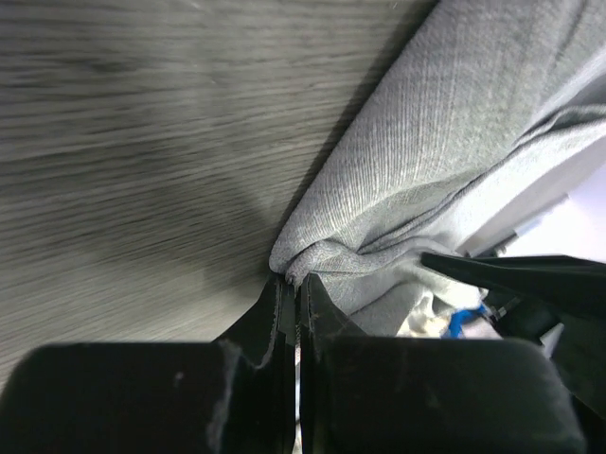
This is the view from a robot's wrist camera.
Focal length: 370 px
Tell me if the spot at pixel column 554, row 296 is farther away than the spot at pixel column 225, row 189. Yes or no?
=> Yes
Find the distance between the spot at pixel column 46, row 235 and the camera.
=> 7.0 cm
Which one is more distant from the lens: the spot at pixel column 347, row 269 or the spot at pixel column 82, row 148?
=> The spot at pixel column 347, row 269
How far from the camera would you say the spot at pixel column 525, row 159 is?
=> 20.0 cm
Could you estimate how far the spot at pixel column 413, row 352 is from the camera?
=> 3.3 cm
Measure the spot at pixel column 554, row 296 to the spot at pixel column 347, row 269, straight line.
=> 8.2 cm
